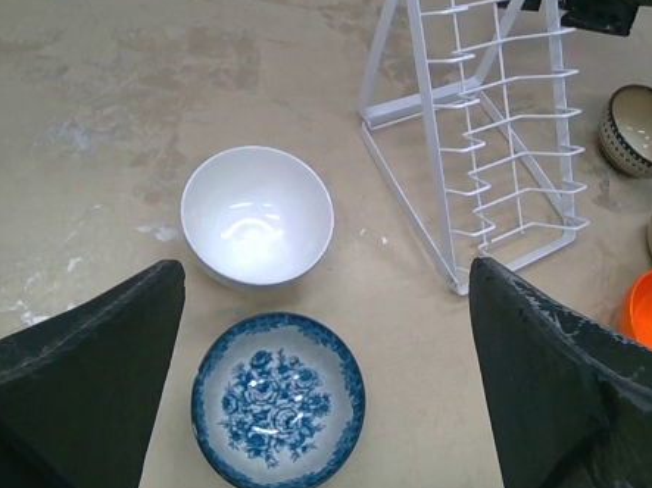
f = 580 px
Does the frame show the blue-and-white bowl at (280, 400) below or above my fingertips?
In the frame, the blue-and-white bowl at (280, 400) is below the fingertips.

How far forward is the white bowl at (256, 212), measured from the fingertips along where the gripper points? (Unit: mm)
217 mm.

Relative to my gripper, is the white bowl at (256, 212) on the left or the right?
Should be left.

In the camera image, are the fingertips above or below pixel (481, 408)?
In the camera image, the fingertips are above pixel (481, 408).

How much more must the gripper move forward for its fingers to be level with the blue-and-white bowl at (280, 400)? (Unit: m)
0.083 m from the fingertips.

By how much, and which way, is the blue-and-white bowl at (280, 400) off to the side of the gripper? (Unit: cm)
About 5.0 cm left, I think.

